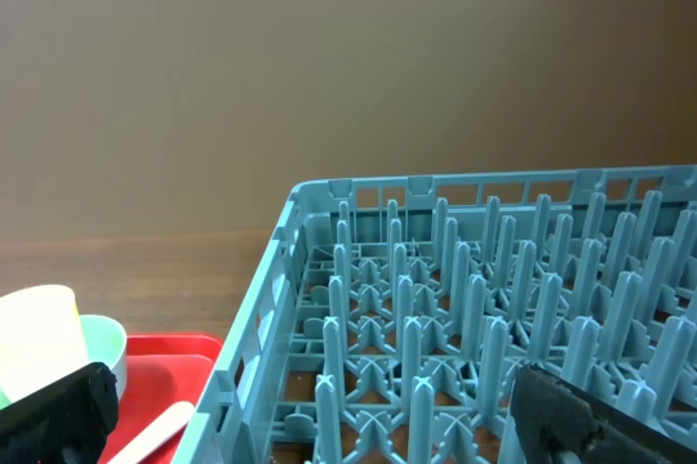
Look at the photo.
Which direction and how far sideways to align the fingertips with the white plastic spoon at pixel (169, 423)?
0.108 m to the left

Which direction and how far sideways to align the fingertips with the cup at pixel (21, 334)?
0.209 m to the left

How far forward until the jaws are level with the white plastic spoon at pixel (169, 423)?
approx. 0.150 m

